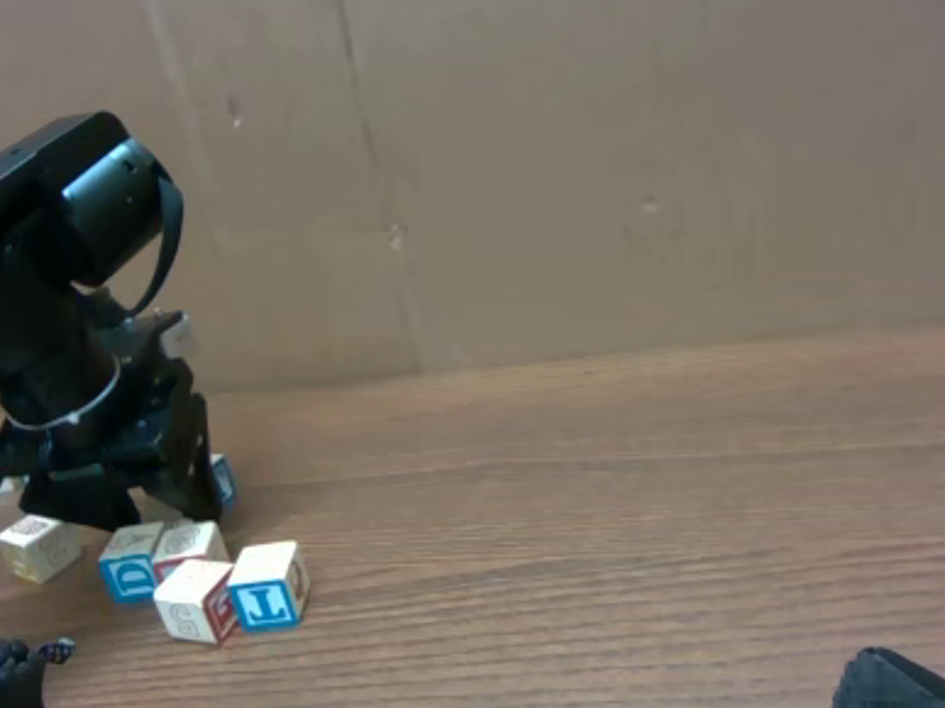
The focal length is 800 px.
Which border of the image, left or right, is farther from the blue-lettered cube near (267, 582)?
right
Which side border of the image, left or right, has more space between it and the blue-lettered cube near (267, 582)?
right
